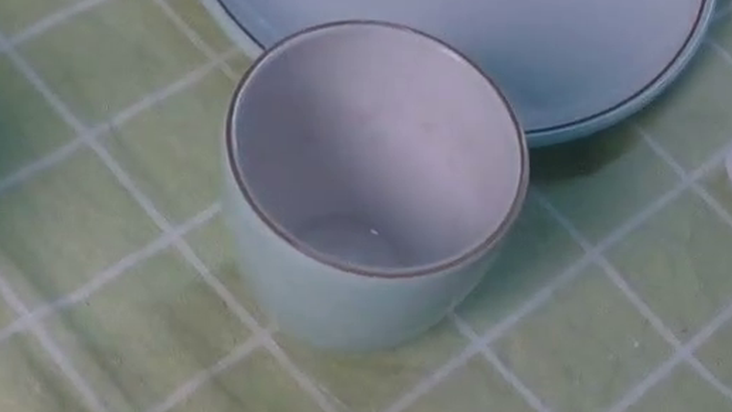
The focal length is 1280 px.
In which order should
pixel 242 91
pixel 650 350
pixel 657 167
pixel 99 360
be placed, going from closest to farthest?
pixel 242 91 → pixel 99 360 → pixel 650 350 → pixel 657 167

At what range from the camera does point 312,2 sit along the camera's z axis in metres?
0.408

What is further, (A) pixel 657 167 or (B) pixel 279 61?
(A) pixel 657 167

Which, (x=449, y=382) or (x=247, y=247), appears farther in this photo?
(x=449, y=382)

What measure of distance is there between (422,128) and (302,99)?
3.3 cm

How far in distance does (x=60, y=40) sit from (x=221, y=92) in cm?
5.0

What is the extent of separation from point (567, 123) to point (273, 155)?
0.338 feet

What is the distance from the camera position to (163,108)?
38.8 centimetres

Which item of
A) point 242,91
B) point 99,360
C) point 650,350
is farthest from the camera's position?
point 650,350

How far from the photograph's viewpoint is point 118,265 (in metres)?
0.358

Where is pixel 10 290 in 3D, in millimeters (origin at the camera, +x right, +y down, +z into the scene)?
(-95, 23, 349)

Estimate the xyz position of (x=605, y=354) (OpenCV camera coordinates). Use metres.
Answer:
(0.070, 0.043, 0.367)

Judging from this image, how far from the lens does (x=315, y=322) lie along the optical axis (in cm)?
32.4

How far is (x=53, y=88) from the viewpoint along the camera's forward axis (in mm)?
385

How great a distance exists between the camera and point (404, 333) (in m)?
0.327

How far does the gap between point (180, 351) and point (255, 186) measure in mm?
57

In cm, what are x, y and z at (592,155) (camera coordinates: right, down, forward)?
(7.2, -1.6, 40.4)

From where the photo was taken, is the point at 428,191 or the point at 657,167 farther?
the point at 657,167

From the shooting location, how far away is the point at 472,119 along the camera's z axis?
324mm

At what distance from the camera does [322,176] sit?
35.2 cm

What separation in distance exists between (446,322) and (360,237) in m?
0.035

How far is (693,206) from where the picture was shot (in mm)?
400

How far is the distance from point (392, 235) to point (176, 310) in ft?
0.212
